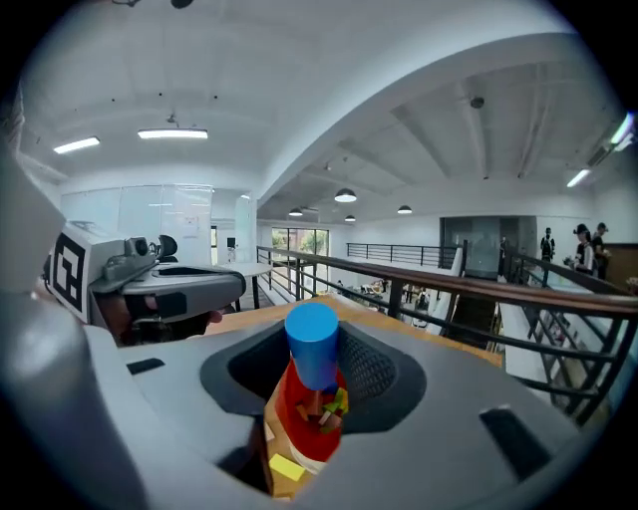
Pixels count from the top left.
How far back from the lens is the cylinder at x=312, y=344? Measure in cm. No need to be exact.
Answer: around 8 cm
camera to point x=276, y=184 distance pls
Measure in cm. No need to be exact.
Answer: around 257 cm
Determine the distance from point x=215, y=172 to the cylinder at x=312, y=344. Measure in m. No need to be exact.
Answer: around 4.12 m
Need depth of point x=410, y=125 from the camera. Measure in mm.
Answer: around 2427 mm
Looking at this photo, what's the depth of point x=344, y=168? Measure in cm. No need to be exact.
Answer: around 460 cm
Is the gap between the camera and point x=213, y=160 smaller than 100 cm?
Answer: nope
